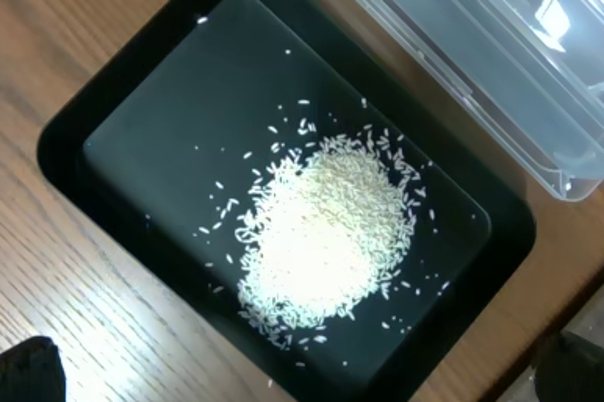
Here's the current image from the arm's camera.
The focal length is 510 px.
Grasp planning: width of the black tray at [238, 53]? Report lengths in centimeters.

20.3

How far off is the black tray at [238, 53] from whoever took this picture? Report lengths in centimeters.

34.8

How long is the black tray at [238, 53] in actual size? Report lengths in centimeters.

28.8

